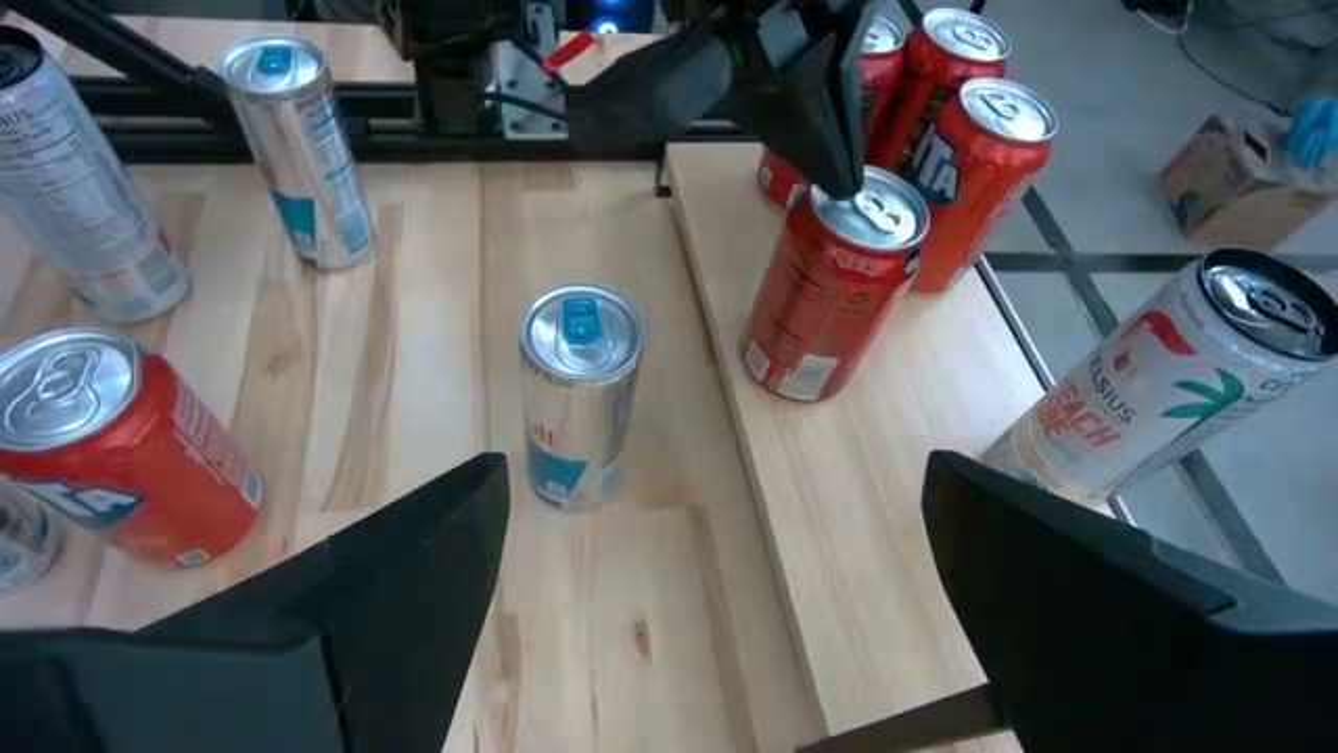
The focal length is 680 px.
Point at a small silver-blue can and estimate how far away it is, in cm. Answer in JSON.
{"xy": [575, 398], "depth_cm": 28.0}
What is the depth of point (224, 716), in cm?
4.7
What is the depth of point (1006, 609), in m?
0.085
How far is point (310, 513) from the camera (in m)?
0.357
